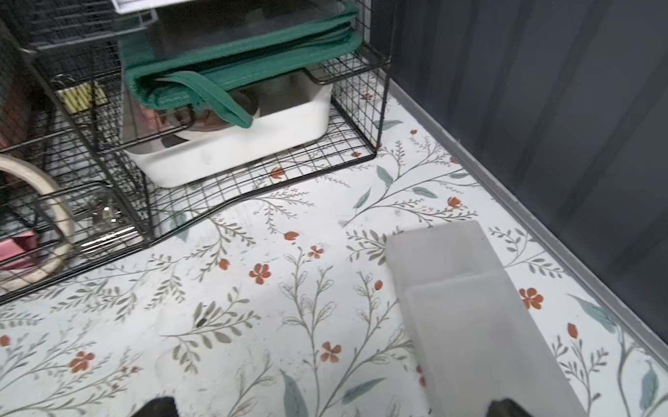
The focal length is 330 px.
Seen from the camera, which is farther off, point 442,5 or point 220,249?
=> point 442,5
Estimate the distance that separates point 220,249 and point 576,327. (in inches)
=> 10.9
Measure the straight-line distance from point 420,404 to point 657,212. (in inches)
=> 8.2
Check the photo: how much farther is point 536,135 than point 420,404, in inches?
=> 4.0
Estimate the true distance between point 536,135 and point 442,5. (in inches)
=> 6.4
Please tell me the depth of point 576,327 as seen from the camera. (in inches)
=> 9.0
